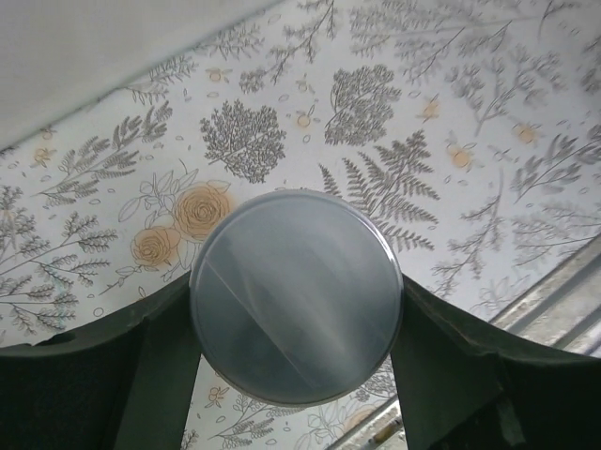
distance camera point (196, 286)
11.5 centimetres.
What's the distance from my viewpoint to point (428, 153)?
27.4 centimetres.
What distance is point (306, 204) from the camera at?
11.9 centimetres.
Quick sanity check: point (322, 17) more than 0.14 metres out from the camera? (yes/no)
Yes.
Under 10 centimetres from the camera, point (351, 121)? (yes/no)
No.
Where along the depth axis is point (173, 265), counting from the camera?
24.9 centimetres.
